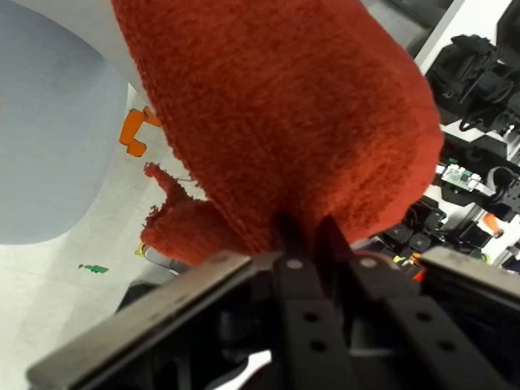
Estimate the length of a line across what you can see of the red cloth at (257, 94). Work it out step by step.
True size ≈ 9.8 cm
Opposite edges: (156, 111), (417, 69)
Apparent size = sqrt((417 - 156)^2 + (111 - 69)^2) = 264 px
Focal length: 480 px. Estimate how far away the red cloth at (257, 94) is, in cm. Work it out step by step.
Distance from the camera = focal length * true size / apparent size = 480 * 9.8 / 264 = 17.8 cm
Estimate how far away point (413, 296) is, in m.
0.114
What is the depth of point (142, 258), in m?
1.574
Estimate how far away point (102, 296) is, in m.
1.603
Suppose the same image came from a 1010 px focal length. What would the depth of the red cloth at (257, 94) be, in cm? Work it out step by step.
Distance from the camera = focal length * true size / apparent size = 1010 * 9.8 / 264 = 37.5 cm
